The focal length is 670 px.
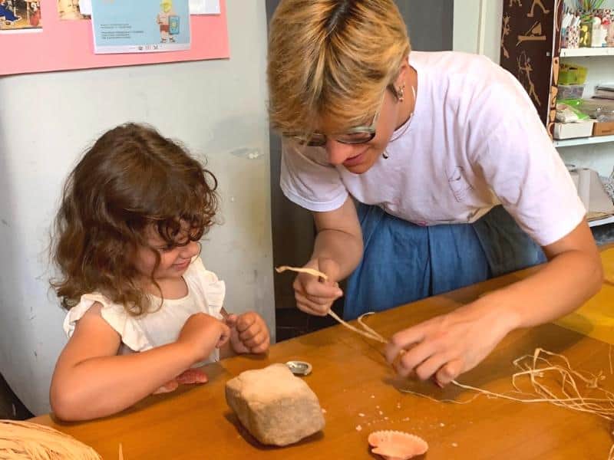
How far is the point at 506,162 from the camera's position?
1078 mm

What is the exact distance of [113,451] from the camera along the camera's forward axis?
846mm

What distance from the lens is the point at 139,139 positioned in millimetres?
1143

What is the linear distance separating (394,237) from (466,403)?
0.56 m

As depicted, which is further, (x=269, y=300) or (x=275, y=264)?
(x=275, y=264)

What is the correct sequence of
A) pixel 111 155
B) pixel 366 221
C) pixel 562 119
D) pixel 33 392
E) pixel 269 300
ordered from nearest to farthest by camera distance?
pixel 111 155 < pixel 366 221 < pixel 33 392 < pixel 269 300 < pixel 562 119

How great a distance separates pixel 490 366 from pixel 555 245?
0.23 meters

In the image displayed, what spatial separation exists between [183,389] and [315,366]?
21 centimetres

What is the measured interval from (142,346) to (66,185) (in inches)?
15.2

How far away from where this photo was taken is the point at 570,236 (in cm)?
109

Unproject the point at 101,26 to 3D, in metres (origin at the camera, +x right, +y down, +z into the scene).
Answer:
(-0.50, -0.49, 1.62)

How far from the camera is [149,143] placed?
1144 mm

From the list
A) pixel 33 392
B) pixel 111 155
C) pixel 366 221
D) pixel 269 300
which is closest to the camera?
pixel 111 155

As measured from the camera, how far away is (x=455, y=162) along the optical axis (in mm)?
1232

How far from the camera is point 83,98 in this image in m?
1.68

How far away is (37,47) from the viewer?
156 cm

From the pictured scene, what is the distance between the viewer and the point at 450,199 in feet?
4.26

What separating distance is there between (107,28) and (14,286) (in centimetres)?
70

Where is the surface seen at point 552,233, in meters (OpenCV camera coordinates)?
(0.40, 0.01, 1.09)

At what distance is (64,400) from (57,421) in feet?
0.13

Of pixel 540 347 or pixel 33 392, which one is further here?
pixel 33 392

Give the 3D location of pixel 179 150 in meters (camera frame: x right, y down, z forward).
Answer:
(-0.22, -0.14, 1.19)

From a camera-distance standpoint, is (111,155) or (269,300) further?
(269,300)
